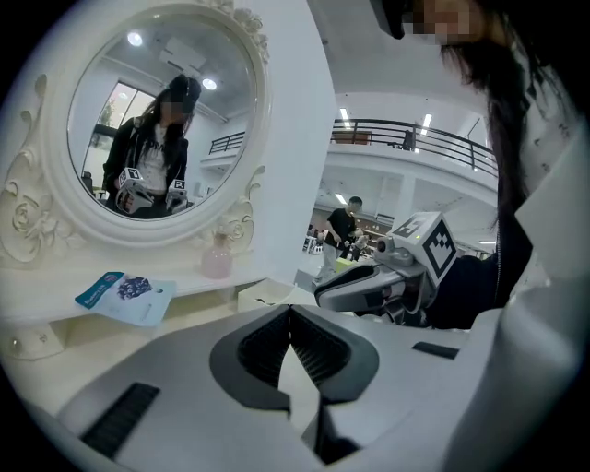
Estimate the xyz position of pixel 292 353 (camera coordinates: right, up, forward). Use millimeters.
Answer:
(-1, -253, 247)

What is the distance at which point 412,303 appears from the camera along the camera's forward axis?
12.8 centimetres

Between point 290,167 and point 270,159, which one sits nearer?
point 270,159

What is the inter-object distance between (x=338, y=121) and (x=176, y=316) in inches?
166.60

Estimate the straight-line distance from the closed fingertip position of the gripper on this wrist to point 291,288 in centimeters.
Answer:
30.8

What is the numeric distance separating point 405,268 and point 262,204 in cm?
46.3

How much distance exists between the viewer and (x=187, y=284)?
234 millimetres

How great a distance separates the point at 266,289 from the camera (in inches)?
16.36

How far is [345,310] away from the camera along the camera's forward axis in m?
0.151

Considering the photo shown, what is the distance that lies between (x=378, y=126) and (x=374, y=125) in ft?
0.295

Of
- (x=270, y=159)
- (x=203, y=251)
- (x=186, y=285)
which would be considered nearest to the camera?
(x=186, y=285)

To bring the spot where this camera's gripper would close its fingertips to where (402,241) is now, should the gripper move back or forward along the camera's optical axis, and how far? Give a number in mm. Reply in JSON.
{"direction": "forward", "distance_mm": 36}

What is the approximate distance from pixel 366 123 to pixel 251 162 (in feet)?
12.497

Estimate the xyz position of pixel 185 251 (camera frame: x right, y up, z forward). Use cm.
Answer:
(-26.7, -3.7, 29.4)

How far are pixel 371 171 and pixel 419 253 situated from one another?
3.057 m

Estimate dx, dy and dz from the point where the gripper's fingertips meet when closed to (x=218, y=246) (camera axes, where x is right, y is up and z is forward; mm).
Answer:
(-181, 30, 192)

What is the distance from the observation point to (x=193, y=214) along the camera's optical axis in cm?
29.1

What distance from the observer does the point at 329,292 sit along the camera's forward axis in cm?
15.8

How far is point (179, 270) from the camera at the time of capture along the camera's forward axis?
26.1 centimetres

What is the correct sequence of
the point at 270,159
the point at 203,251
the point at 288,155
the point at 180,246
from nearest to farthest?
the point at 180,246
the point at 203,251
the point at 270,159
the point at 288,155

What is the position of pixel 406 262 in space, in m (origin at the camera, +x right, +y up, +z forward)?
(0.134, -0.031, 0.137)

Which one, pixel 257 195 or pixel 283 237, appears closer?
pixel 257 195

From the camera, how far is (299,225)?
0.851m

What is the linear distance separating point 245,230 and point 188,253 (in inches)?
7.62

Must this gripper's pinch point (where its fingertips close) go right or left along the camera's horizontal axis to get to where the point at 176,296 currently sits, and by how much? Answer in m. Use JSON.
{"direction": "left", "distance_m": 0.221}

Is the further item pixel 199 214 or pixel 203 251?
pixel 203 251

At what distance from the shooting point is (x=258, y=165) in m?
0.406
